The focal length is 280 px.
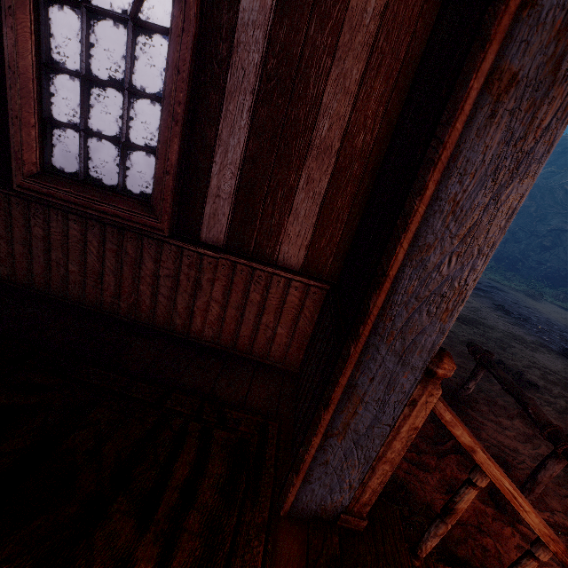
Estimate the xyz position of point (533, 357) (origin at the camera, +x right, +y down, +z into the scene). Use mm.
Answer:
(6206, 1819, 7055)

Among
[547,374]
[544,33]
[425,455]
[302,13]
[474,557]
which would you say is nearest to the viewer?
[544,33]

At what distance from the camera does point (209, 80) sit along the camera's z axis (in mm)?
1811

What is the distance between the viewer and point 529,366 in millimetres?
6453

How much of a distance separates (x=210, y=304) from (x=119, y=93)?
15.0 ft

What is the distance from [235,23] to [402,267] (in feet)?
5.95

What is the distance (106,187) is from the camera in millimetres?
2121

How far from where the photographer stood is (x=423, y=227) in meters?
0.89

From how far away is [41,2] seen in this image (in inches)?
69.5

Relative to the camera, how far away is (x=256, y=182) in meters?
1.99

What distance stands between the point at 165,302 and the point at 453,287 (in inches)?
82.7

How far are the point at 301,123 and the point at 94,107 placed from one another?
4171mm

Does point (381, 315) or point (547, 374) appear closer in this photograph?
point (381, 315)

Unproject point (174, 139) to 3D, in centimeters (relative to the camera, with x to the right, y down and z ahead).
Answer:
(-72, -95, 188)

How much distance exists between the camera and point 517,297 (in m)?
13.5

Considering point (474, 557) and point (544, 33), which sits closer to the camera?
point (544, 33)

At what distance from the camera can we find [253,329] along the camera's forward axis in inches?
92.7

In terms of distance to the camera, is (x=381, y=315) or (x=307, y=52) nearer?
(x=381, y=315)

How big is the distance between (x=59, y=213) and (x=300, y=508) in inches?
101

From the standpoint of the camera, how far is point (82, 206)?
2.10 meters

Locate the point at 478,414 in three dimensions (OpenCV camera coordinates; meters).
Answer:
(2.91, 1.96, 4.25)

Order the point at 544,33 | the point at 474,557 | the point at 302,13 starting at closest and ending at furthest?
1. the point at 544,33
2. the point at 302,13
3. the point at 474,557

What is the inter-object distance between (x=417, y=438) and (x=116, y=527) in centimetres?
335
